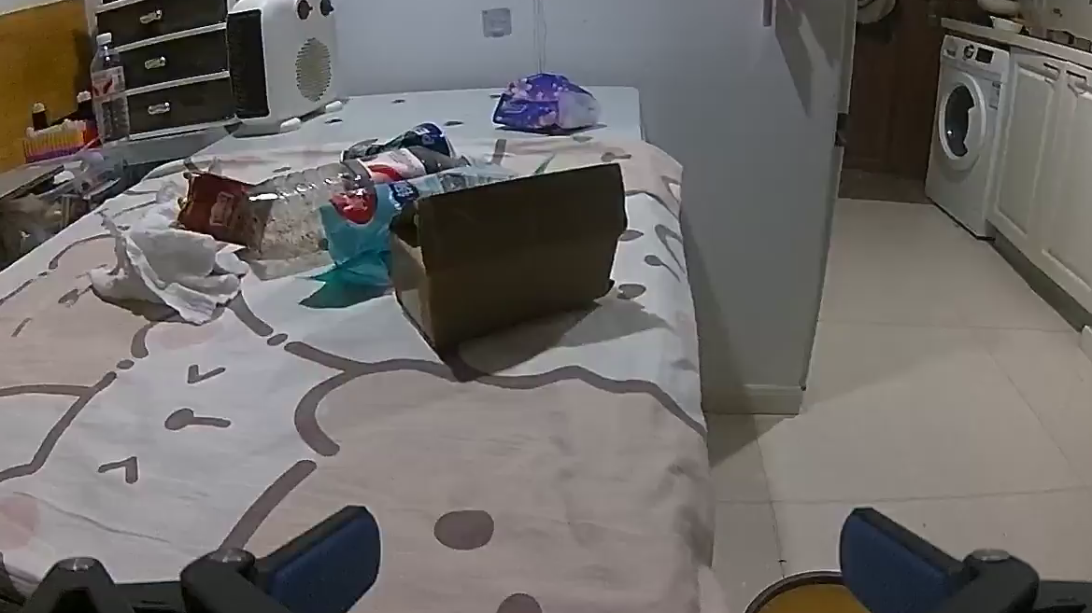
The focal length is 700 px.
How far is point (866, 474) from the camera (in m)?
1.447
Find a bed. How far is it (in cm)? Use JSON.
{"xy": [426, 474], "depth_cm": 30.3}
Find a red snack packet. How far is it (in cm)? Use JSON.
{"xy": [219, 212], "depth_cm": 50.2}
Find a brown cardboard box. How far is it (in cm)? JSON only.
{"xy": [506, 250], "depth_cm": 39.4}
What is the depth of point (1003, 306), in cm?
215.3
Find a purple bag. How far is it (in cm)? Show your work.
Position in the image: (543, 102)
Edge pixels: (497, 104), (598, 104)
Apparent size = 598 - 497 = 101 px
Real size ≈ 14.1 cm
Depth = focal length · real size / apparent size = 700 · 14.1 / 101 = 97.7 cm
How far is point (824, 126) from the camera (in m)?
1.302
